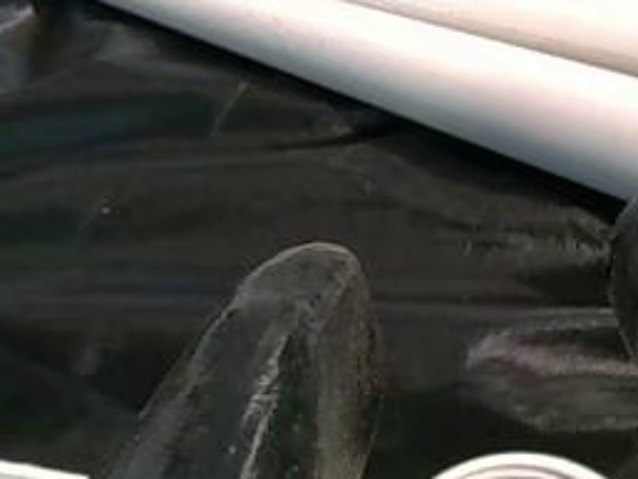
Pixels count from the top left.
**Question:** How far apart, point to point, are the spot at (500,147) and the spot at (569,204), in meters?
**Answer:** Approx. 0.029 m

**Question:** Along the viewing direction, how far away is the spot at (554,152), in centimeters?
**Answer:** Approx. 29.2 cm

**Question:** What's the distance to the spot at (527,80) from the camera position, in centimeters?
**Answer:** Approx. 29.6 cm

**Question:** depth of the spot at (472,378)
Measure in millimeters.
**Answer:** Approx. 253 mm

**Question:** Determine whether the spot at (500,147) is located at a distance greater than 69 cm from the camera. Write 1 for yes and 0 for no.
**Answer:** 0

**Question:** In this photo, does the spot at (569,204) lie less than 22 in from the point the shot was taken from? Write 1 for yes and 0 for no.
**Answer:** 1

